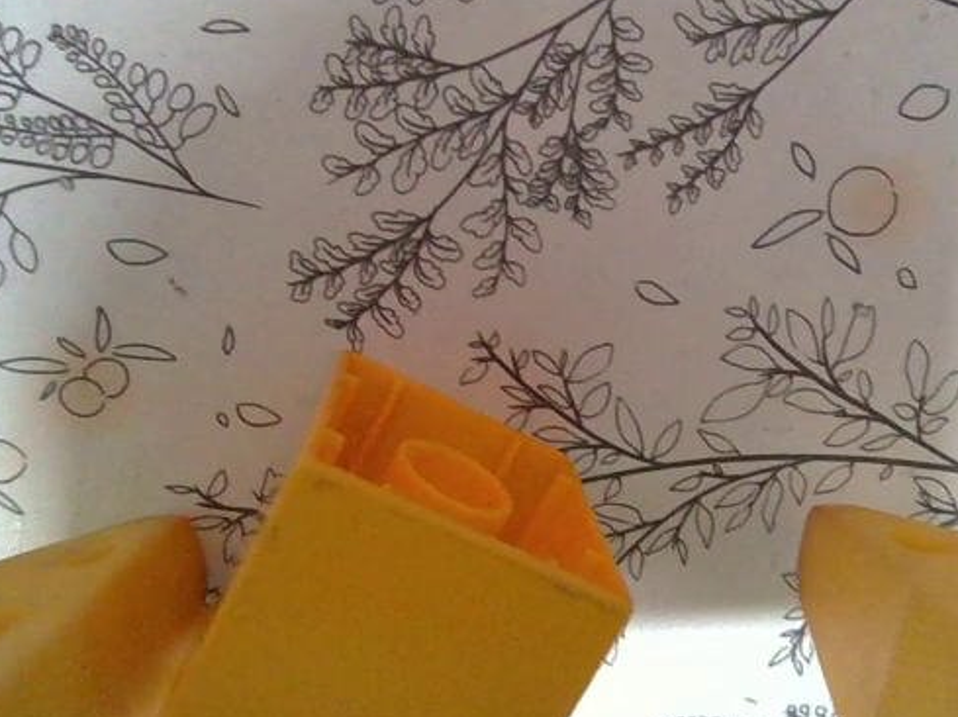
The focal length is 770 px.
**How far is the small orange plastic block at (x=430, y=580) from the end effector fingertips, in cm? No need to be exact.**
Estimated at 3 cm.

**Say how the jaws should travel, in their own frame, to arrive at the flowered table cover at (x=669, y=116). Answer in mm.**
Move 20 mm to the right, 49 mm up and 19 mm forward.

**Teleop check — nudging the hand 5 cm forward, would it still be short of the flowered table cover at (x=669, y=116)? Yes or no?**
No

